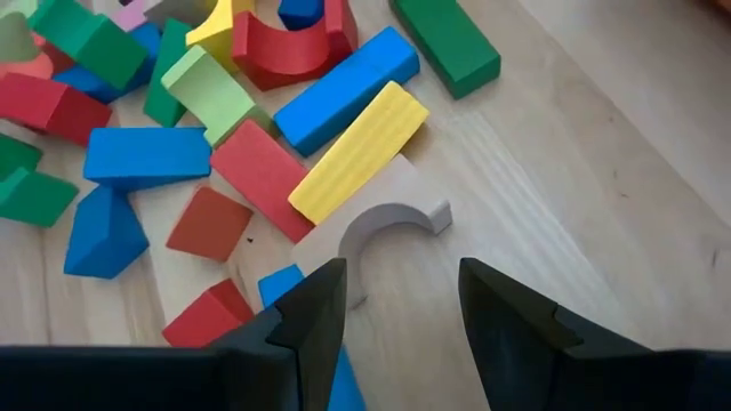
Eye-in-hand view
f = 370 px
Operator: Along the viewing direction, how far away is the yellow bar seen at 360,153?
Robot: 163 mm
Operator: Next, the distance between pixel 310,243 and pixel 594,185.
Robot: 117 mm
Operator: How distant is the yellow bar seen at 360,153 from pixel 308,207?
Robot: 32 mm
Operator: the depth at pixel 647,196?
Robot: 143 mm
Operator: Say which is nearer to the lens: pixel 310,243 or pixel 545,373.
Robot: pixel 545,373
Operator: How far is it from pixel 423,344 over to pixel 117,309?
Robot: 163 mm
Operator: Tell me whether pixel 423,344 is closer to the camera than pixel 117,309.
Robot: yes
